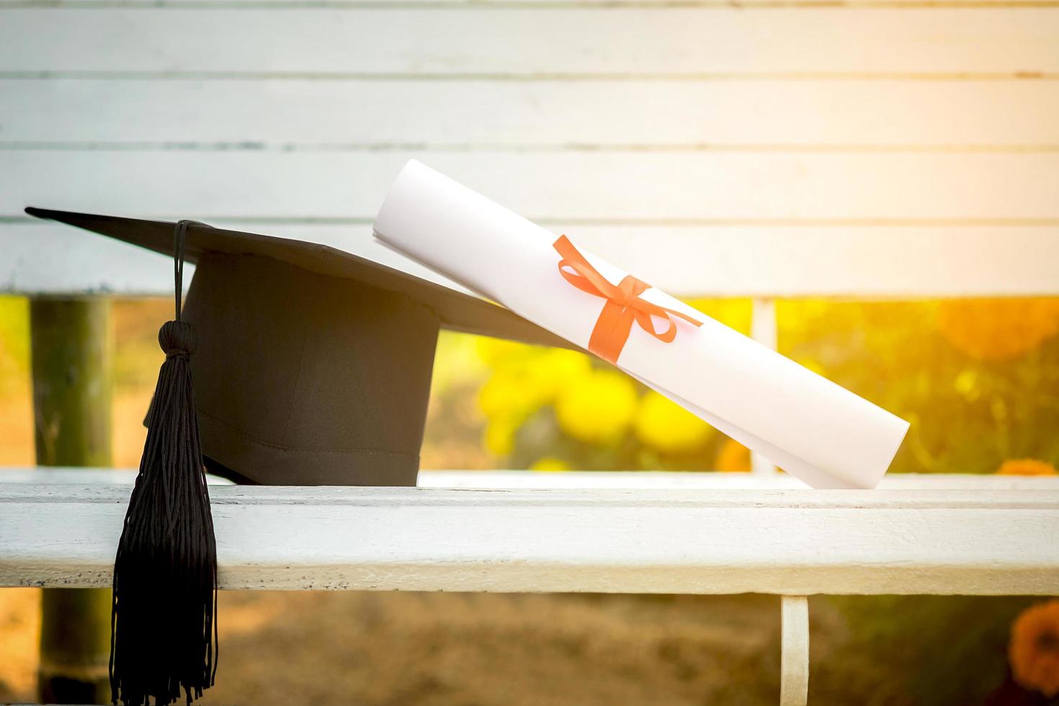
1. Let's figure out how wide the rolled diploma at pixel (676, 367) is. Give it in cm. Reply in plain English.
Edge to edge, the rolled diploma at pixel (676, 367) spans 4.7 centimeters.
2. Need depth of the orange ribbon at pixel (615, 304) from the camera. Give it in cm. Reply in plain English.
From the lens, the orange ribbon at pixel (615, 304) is about 42.7 centimeters away.
3. Along whichever side is longest, how long is the black mortarboard at pixel (310, 351), in cm? Reply in plain English.
Based on the photo, the length of the black mortarboard at pixel (310, 351) is estimated at 29.8 centimeters.
4. Okay, and how long is the rolled diploma at pixel (676, 367), in cm? Reply in plain English.
At full length, the rolled diploma at pixel (676, 367) measures close to 31.5 centimeters.
